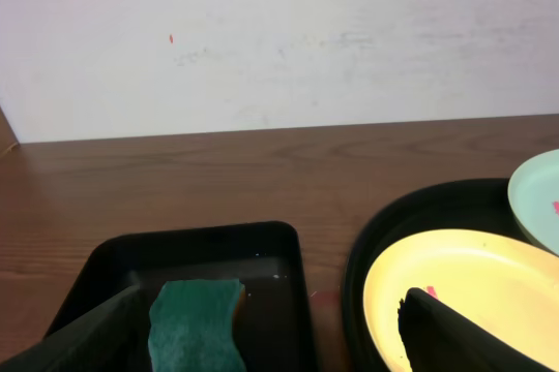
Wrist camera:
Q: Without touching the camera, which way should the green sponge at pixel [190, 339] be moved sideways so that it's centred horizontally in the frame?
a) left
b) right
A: b
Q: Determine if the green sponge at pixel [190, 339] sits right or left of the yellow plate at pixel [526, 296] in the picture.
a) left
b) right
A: a
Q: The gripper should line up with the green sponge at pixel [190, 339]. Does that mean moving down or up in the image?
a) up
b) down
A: b
